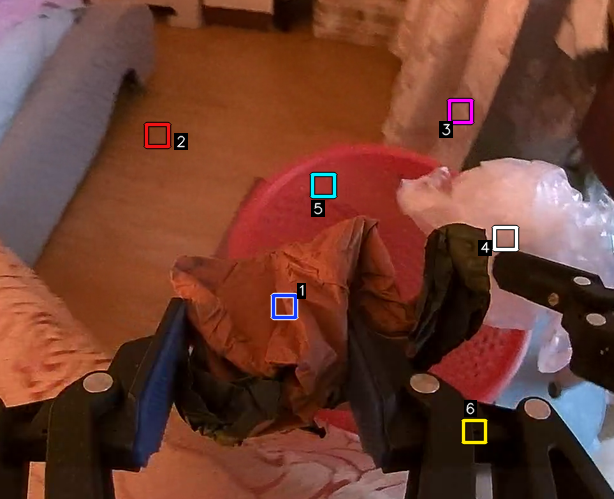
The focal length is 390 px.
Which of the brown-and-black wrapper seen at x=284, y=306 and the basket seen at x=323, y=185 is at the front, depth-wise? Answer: brown-and-black wrapper
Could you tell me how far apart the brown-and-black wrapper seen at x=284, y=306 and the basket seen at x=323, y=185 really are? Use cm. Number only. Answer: 19.8
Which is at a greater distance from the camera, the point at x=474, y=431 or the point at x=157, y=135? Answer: point at x=157, y=135
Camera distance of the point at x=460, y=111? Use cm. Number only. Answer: 67.0
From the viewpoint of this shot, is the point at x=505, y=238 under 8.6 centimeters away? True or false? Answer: False
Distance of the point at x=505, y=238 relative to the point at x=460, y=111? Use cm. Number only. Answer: 60.9
